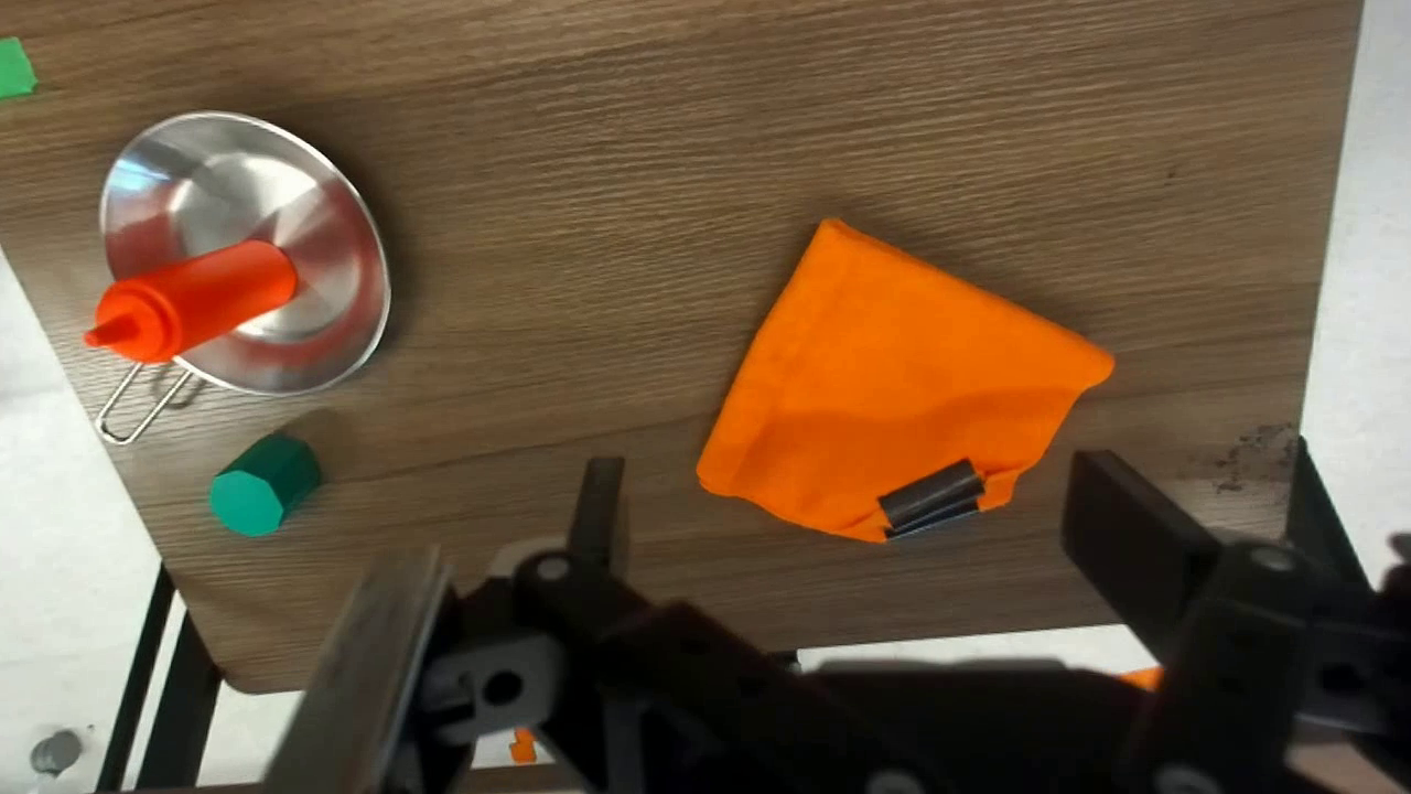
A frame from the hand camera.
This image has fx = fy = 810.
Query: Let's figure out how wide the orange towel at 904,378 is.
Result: 14.1 centimeters
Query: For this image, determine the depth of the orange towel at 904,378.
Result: 38.5 centimeters
